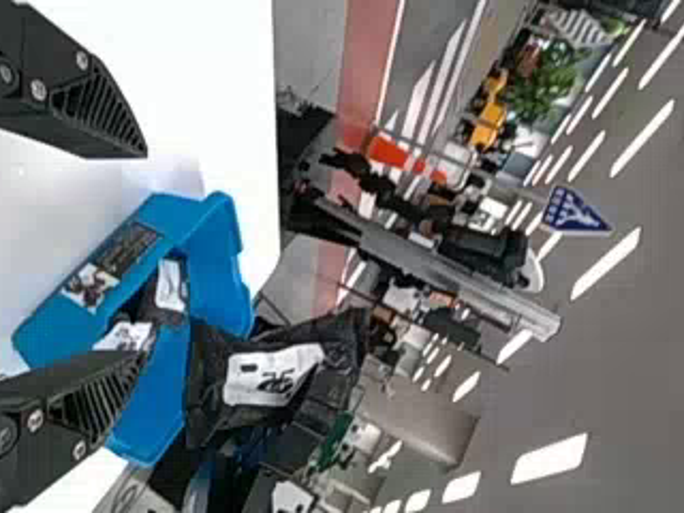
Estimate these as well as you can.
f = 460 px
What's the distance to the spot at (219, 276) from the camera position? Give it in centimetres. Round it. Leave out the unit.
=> 56
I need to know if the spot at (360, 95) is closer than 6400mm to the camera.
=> yes
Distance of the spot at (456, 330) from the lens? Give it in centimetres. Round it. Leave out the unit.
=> 590
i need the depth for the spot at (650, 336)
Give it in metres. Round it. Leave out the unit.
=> 3.73
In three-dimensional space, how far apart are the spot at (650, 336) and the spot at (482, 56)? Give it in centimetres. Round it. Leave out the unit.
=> 562
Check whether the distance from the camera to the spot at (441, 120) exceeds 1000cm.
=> no
